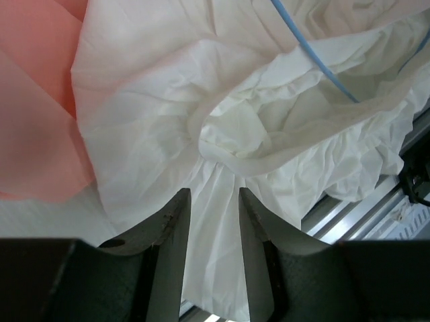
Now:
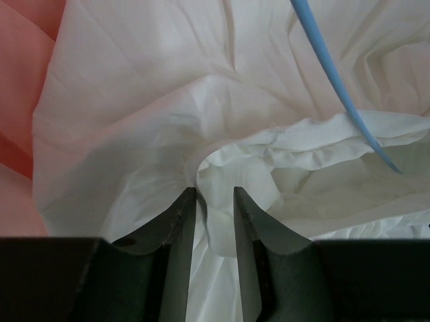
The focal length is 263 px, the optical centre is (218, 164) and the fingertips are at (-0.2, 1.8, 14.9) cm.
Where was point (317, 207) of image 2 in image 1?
[298, 139]
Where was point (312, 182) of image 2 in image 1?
[290, 120]
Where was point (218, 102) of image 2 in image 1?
[211, 59]
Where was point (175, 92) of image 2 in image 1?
[177, 53]
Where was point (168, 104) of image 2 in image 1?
[173, 62]
